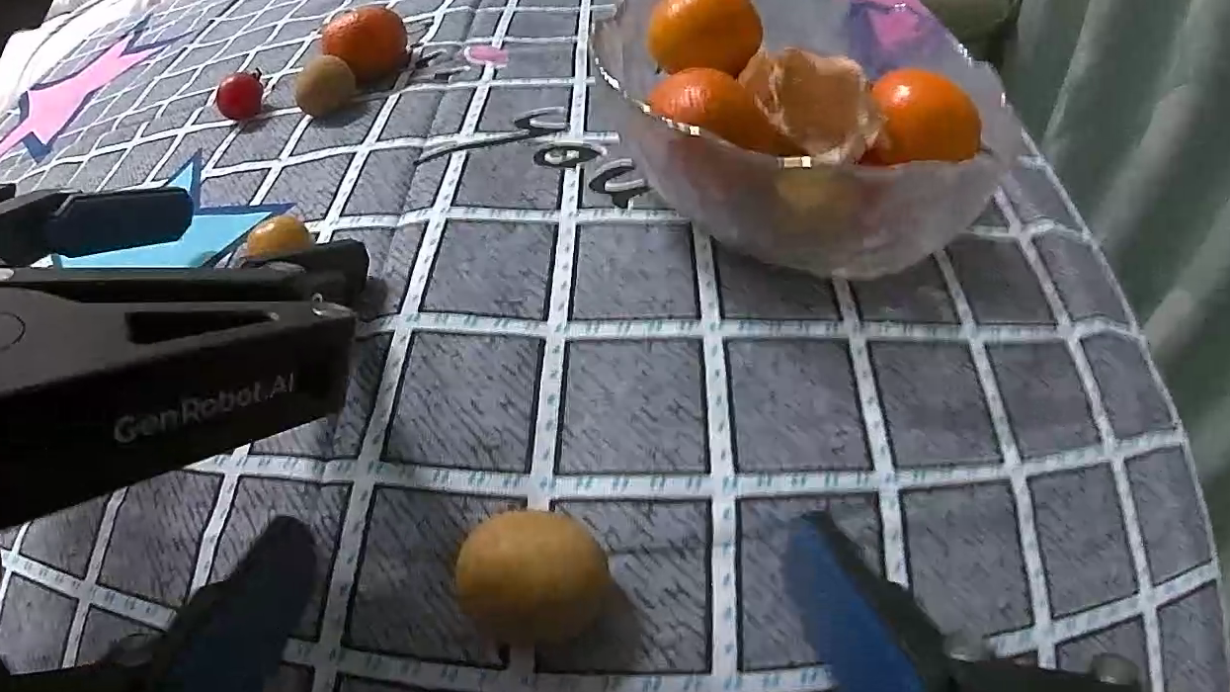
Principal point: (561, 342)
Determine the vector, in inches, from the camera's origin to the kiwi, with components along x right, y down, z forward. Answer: -3.6, -4.4, 8.7
